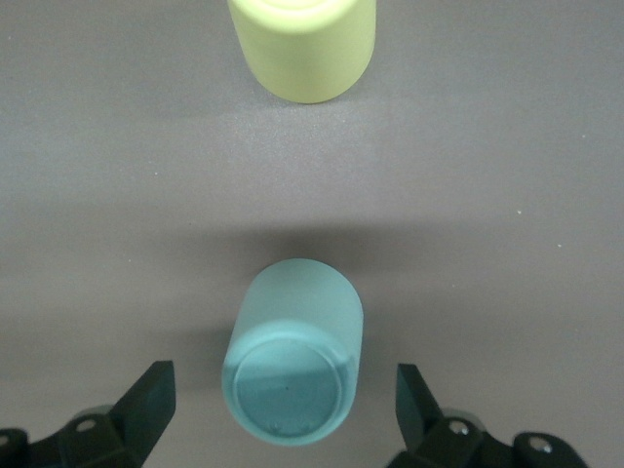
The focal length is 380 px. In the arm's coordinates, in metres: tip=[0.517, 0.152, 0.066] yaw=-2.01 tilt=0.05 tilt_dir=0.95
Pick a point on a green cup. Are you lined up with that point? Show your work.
Green cup: pixel (293, 361)
Spot straight below the gripper: (289, 372)
Error right in the picture ≈ 0.004 m
Error up in the picture ≈ 0.012 m
Picture right, in the arm's axes = (cos(yaw), sin(yaw)) = (cos(-2.01), sin(-2.01)) = (-0.425, -0.905)
Picture up, in the arm's axes = (-sin(yaw), cos(yaw)) = (0.905, -0.425)
Move = error right × picture right + error up × picture up = 0.004 × (-0.425, -0.905) + 0.012 × (0.905, -0.425) = (0.009, -0.009) m
Target = tip + move = (0.517, 0.152) + (0.009, -0.009) = (0.526, 0.143) m
Distance to move = √(0.009² + (-0.009)²) = 0.013 m
Lined up (within 0.02 m)? 0.013 < 0.02, so yes
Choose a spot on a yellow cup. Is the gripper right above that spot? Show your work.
Yellow cup: pixel (301, 43)
Spot straight below the gripper: (289, 372)
Error right in the picture ≈ 0.008 m
Error up in the picture ≈ 0.136 m
Picture right, in the arm's axes = (cos(yaw), sin(yaw)) = (cos(-2.01), sin(-2.01)) = (-0.425, -0.905)
Picture up, in the arm's axes = (-sin(yaw), cos(yaw)) = (0.905, -0.425)
Move = error right × picture right + error up × picture up = 0.008 × (-0.425, -0.905) + 0.136 × (0.905, -0.425) = (0.120, -0.065) m
Target = tip + move = (0.517, 0.152) + (0.120, -0.065) = (0.637, 0.087) m
Distance to move = √(0.120² + (-0.065)²) = 0.136 m
Lined up (within 0.02 m)? 0.136 ≥ 0.02, so no
